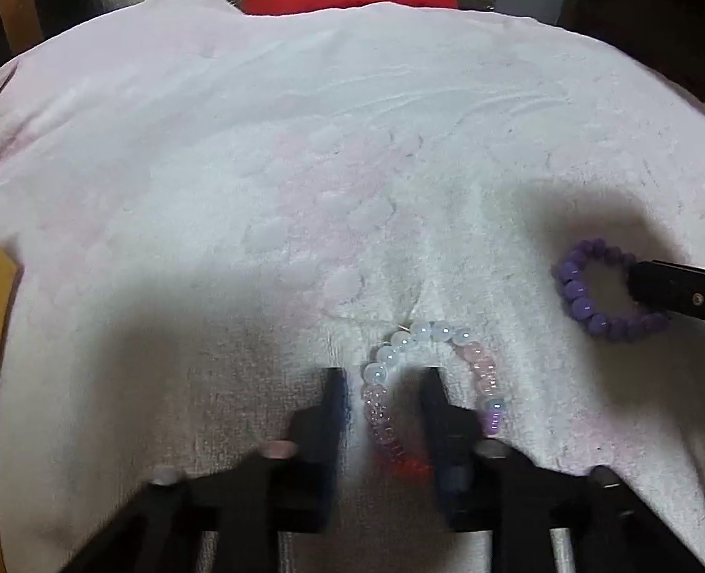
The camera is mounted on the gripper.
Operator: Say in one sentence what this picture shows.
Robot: A dark gripper is positioned over a beaded bracelet on a pale cloth, with a second beaded bracelet off to the right.
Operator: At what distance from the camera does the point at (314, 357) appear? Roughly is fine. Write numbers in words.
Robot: one hundred thirty-six millimetres
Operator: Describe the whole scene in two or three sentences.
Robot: Two beaded bracelets lie on a pale, soft-looking cloth with faint pink patches. The dark jaws of a gripper reach in from the bottom edge around one of the bracelets, and another dark tool or gripper tip touches the other bracelet at the right. Bits of something red and something yellowish show at the edges of the view.
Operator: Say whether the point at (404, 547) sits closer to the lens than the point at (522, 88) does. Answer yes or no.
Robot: yes
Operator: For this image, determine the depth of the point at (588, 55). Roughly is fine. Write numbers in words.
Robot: three hundred fifty-five millimetres
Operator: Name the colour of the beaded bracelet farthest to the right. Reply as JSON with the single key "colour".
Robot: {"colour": "purple"}
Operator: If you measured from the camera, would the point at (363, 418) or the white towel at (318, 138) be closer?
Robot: the point at (363, 418)
